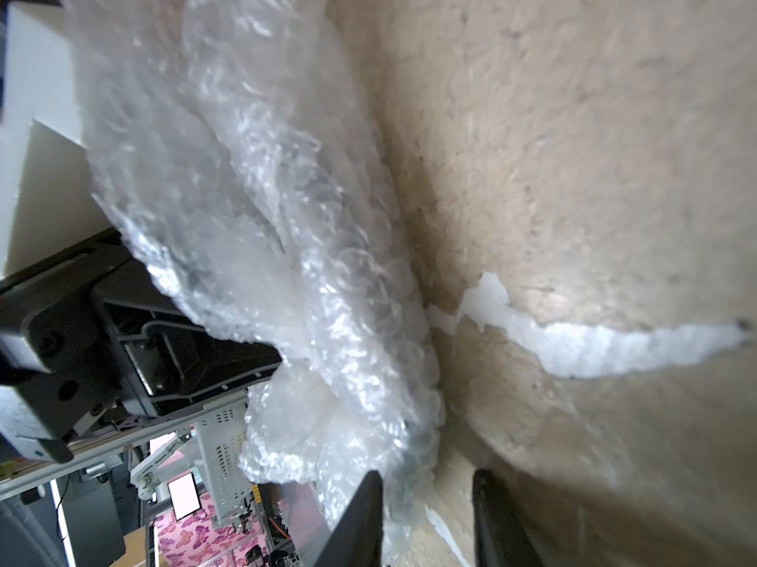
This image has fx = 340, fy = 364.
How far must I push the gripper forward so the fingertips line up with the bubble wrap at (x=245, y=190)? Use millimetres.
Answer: Still 18 millimetres.
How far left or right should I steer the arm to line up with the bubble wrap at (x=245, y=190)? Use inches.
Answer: Close to 1.7 inches left.
